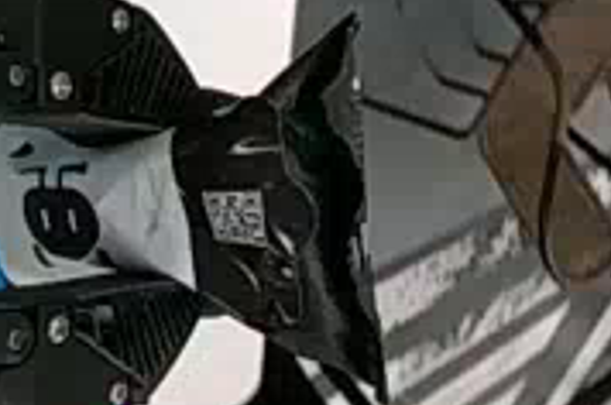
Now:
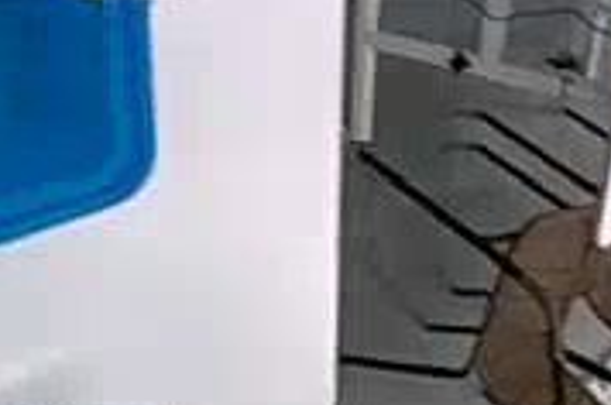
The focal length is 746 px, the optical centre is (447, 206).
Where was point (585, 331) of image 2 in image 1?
[601, 120]
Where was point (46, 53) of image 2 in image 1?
out of view
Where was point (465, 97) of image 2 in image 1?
out of view
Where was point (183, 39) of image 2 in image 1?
out of view
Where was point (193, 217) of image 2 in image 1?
out of view
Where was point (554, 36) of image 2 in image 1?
out of view
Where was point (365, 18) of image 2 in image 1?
out of view
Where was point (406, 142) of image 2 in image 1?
out of view
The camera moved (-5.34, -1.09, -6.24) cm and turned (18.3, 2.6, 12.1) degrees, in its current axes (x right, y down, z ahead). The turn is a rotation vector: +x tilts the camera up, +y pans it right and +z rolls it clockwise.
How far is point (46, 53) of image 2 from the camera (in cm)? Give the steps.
Same point in image 1: out of view, so can't triangulate
Depth ≈ 32.6 cm
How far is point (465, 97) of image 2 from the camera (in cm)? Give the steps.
Same point in image 1: out of view, so can't triangulate
Depth ≈ 197.4 cm
